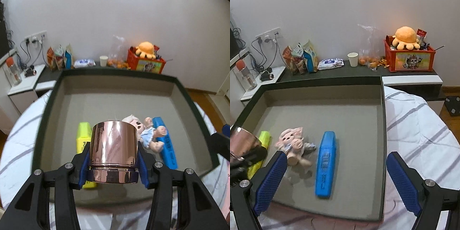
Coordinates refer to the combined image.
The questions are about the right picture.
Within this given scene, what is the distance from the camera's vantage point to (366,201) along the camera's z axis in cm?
17.2

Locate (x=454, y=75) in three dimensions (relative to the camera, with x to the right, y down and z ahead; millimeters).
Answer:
(1075, -383, 1110)

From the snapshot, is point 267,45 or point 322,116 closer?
point 322,116

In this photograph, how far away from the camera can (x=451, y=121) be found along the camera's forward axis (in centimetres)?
103.8

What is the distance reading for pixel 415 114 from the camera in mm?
259

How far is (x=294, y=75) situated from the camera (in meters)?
1.081

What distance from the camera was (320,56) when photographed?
1097 mm

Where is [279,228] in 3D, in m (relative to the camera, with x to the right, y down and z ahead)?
(-0.092, 0.167, 0.152)

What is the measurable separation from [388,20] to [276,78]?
946mm

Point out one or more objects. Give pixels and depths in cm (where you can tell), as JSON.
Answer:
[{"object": "small pink doll", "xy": [293, 145], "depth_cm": 18.4}, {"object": "blue case", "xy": [325, 163], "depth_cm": 20.2}, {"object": "white striped cover", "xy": [422, 132], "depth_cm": 23.0}, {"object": "tray", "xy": [383, 142]}, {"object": "dark shelf", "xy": [329, 73], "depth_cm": 101.8}, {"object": "orange plush", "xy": [405, 37], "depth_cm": 77.8}]

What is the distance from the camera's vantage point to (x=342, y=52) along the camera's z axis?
3.510 feet

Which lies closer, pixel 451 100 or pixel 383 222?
pixel 383 222

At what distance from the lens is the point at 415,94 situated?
888 millimetres

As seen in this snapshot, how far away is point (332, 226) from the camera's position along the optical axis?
0.154 metres

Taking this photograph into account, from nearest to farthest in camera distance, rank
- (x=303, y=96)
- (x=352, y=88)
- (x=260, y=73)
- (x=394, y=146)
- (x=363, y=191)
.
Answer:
(x=363, y=191) → (x=394, y=146) → (x=352, y=88) → (x=303, y=96) → (x=260, y=73)

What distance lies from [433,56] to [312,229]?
105.6cm

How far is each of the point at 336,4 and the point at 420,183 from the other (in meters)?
1.074

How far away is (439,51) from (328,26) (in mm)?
918
